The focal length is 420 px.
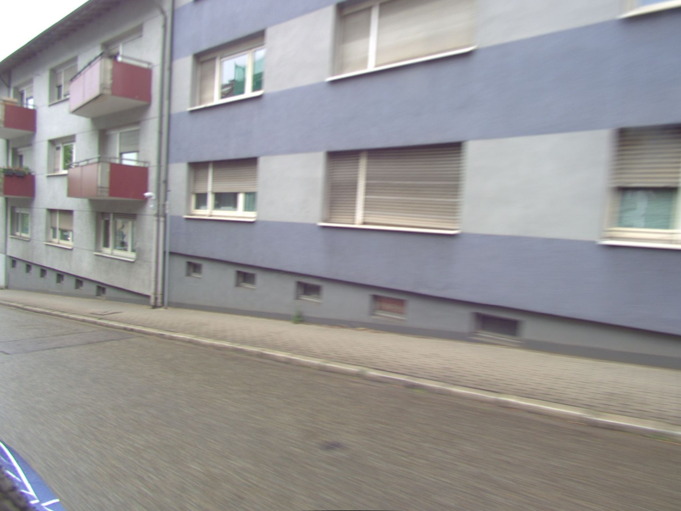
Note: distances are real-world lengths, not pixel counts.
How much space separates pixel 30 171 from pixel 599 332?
22646 mm

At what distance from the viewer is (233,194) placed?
1110cm

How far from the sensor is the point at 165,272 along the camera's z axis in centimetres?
1190

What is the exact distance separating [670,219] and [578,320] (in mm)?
1641

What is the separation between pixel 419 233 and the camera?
23.3ft

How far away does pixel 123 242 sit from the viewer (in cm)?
1478

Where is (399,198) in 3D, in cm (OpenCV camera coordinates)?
(107, -99, 755)

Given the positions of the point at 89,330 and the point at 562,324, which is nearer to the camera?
the point at 562,324

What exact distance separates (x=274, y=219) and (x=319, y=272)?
174 cm

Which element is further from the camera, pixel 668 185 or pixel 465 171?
pixel 465 171

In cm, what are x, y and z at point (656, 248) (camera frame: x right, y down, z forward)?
(386, -9, 508)

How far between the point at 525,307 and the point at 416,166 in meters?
2.93

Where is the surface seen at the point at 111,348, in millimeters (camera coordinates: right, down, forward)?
(-6418, 2524, 12125)

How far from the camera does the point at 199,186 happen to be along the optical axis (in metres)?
11.5

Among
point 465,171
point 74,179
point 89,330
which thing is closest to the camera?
point 465,171

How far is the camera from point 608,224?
17.8 ft

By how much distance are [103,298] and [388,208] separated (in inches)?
473

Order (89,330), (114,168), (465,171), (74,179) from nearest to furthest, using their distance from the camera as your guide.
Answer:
(465,171)
(89,330)
(114,168)
(74,179)

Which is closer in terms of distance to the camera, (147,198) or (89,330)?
(89,330)

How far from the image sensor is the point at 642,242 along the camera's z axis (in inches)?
202

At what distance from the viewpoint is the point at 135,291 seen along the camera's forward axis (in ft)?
43.4

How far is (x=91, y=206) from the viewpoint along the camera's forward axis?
1527 cm

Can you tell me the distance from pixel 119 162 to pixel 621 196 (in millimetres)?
14482
